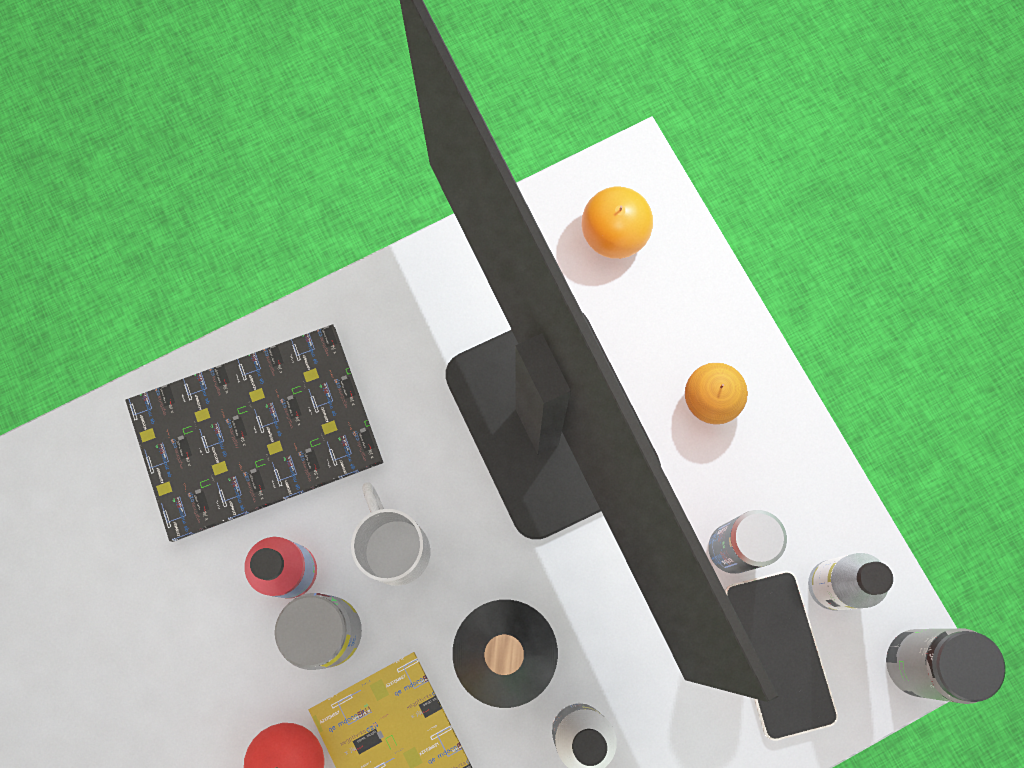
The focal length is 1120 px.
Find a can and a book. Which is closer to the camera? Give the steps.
Can: at (748, 542), depth ≈ 104.6 cm
Book: at (252, 432), depth ≈ 119.4 cm
Depths: 104.6 < 119.4
Closer: can
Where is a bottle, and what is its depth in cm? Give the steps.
Pixel: (850, 582)
Opposite edges: (847, 555), (854, 608)
Apparent span = sqrt((854 - 847)^2 + (608 - 555)^2) = 53 px
Actual span ≈ 4.9 cm
Distance = focal length * actual span / apparent span = 1120 * 4.9 / 53 = 103.5 cm
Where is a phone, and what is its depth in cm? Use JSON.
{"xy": [785, 655], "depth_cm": 114.6}
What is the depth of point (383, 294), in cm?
124.1
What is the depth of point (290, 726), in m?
1.09
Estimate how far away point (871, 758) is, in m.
1.73
